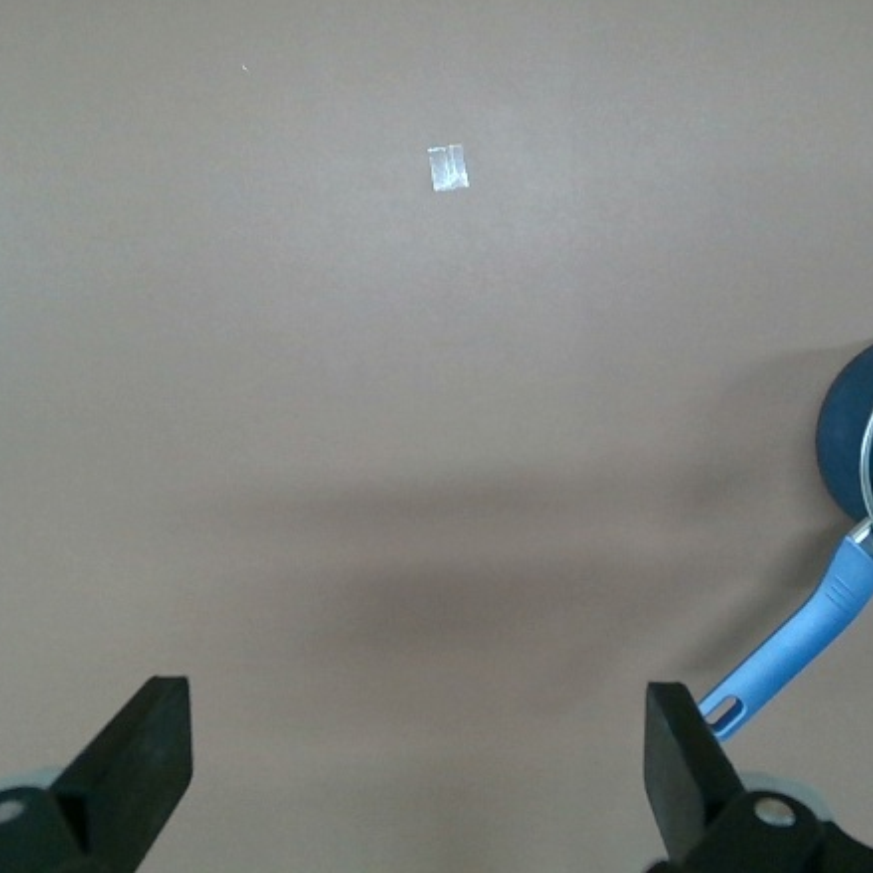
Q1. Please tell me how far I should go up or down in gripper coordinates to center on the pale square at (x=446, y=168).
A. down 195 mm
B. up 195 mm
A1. B

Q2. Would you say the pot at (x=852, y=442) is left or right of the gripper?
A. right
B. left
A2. A

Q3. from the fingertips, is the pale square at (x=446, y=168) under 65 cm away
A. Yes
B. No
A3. A

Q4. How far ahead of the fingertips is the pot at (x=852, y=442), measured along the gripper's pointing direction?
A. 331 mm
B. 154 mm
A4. A

